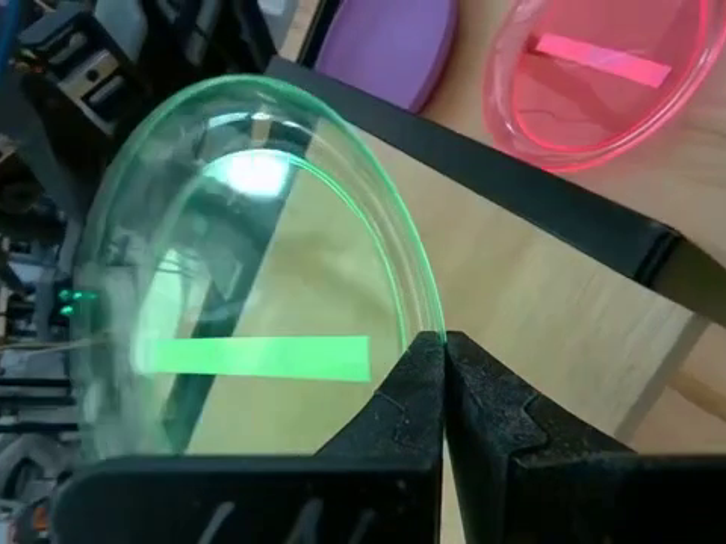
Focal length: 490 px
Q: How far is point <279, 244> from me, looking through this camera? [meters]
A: 0.160m.
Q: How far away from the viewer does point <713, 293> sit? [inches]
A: 3.8in.
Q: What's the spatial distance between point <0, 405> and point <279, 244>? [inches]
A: 196.1in.
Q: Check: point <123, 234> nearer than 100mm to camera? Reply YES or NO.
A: NO.
